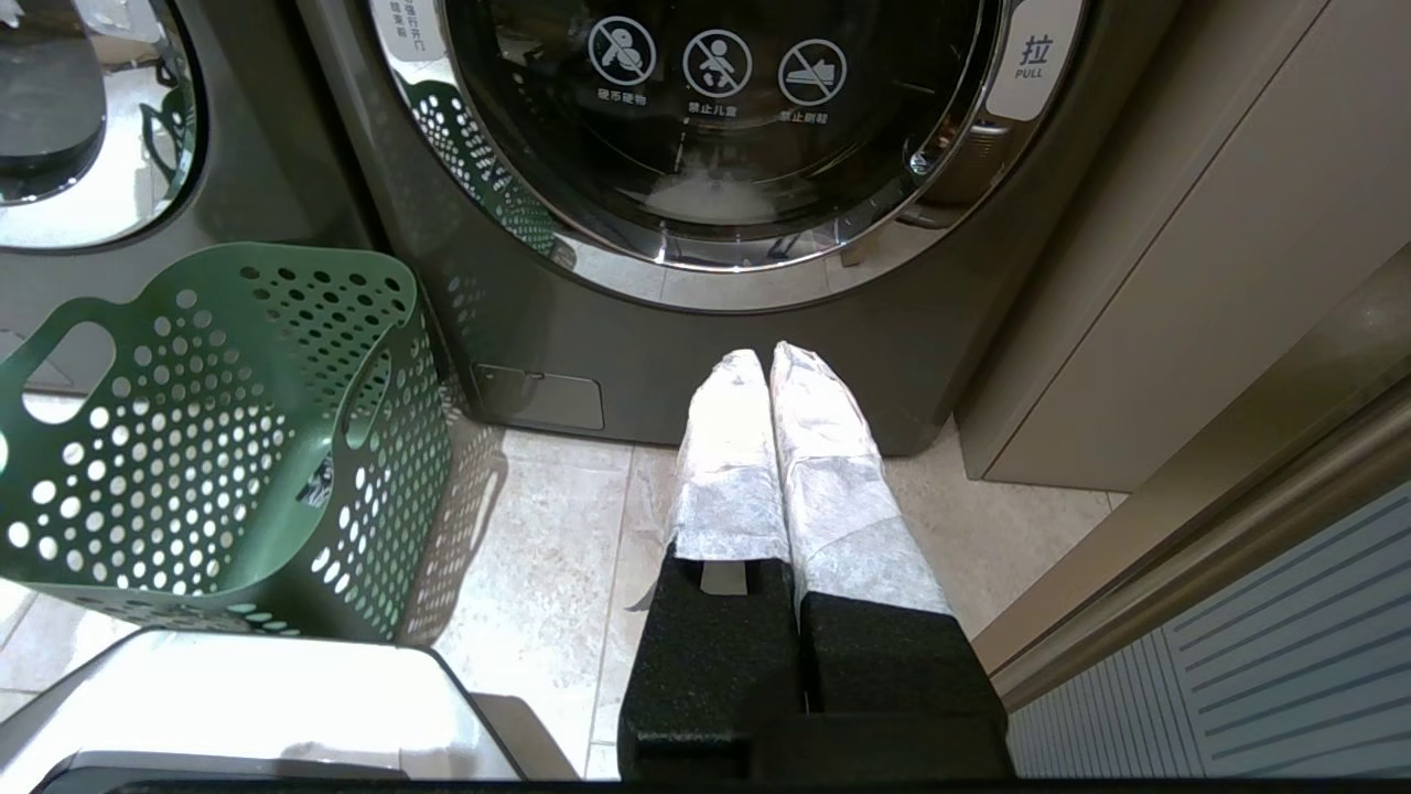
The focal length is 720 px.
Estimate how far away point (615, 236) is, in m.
0.680
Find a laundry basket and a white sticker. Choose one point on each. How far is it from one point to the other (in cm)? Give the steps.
Laundry basket: at (217, 505), depth: about 80.6 cm
White sticker: at (1031, 34), depth: about 51.4 cm
Difference across the image: about 88.7 cm
Depth difference = 80.6 - 51.4 = 29.2 cm
Total distance = sqrt(difference across the image^2 + depth difference^2) = sqrt(88.7^2 + 29.2^2) = 93.4 cm
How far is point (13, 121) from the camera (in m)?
0.647
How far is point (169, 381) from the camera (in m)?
0.729
